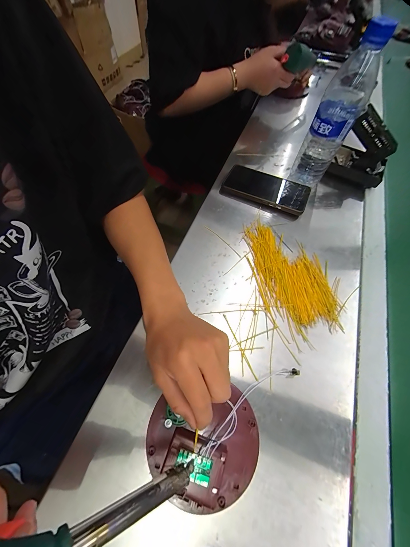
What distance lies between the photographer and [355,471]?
0.763 ft

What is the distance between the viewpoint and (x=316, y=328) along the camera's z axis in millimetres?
303

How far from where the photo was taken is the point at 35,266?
218 mm

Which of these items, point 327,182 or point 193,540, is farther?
point 327,182

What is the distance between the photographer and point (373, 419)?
0.25 m

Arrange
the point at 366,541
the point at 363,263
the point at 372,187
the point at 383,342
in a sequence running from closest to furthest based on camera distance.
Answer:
the point at 366,541 → the point at 383,342 → the point at 363,263 → the point at 372,187

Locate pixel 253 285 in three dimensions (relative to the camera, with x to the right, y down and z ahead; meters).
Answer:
(0.076, 0.019, 0.332)

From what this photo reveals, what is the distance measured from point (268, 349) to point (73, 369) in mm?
335

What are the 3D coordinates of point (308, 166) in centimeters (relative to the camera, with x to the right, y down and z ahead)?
(19.7, -20.4, 40.4)

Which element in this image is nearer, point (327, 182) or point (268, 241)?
point (268, 241)

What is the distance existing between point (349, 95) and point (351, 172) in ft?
0.49

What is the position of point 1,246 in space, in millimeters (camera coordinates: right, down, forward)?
(-178, -24, 186)

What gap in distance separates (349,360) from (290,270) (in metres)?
0.14

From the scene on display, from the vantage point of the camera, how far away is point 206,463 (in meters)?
0.21

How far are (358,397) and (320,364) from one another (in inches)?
2.23

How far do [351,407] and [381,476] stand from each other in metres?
0.06

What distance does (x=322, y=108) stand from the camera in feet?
1.19

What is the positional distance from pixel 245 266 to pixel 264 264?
0.03 metres

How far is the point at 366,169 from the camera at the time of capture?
1.329 feet

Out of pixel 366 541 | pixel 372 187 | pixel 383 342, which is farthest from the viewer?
pixel 372 187

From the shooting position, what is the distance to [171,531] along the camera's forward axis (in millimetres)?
224

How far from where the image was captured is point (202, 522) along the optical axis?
0.771 feet

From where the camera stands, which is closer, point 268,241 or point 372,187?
point 268,241
